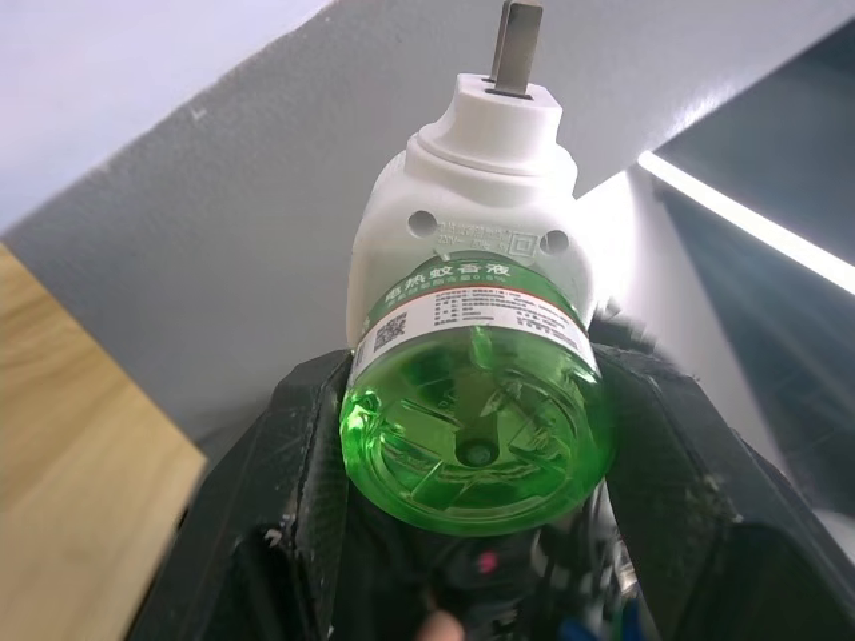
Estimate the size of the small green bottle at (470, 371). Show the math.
Physical size ≈ 4.6 cm
Opposite edges: (460, 260), (485, 534)
Apparent size = sqrt((485 - 460)^2 + (534 - 260)^2) = 275 px
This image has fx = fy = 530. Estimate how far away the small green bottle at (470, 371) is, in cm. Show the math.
Distance = focal length * physical size / apparent size = 530 * 4.6 / 275 = 8.9 cm
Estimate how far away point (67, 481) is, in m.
0.360
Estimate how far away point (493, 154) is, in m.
0.093
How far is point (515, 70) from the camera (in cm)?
9.4
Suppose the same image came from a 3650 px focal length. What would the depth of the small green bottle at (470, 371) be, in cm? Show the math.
Distance = focal length * physical size / apparent size = 3650 * 4.6 / 275 = 61.1 cm
